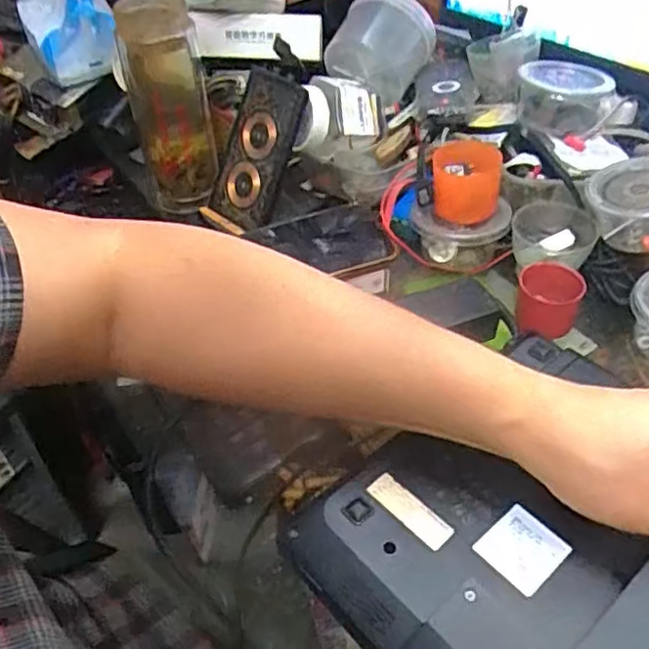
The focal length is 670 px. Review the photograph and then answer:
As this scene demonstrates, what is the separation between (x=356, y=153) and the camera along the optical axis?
1.887 ft

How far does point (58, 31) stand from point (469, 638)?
2.240ft

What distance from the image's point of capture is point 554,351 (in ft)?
1.440

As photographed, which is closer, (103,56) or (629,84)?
(629,84)

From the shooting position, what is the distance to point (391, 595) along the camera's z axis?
1.078 feet

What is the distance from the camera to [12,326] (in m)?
0.304

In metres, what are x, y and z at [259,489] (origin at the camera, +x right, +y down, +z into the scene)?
(-0.053, 0.134, 0.543)

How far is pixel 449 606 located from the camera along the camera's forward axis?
1.026 ft

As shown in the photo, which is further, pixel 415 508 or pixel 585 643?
pixel 415 508

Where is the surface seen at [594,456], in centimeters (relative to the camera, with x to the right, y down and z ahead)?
(12.5, 6.1, 30.9)

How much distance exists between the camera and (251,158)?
22.73 inches

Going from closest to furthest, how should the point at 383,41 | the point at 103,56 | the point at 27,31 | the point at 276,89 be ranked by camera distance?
the point at 276,89, the point at 383,41, the point at 103,56, the point at 27,31

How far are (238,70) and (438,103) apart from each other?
0.188m

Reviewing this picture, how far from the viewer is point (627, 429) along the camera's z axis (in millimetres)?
311

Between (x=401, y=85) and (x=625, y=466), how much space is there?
43.6cm

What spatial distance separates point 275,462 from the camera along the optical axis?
54.4 cm

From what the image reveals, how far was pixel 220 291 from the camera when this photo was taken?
13.54 inches

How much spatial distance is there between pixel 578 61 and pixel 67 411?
0.843m

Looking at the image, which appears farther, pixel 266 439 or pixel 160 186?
pixel 160 186

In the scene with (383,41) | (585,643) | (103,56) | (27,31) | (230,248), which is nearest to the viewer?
(585,643)

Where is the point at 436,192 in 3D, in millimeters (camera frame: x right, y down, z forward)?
(89, -106, 535)

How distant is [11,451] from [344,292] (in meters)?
0.795
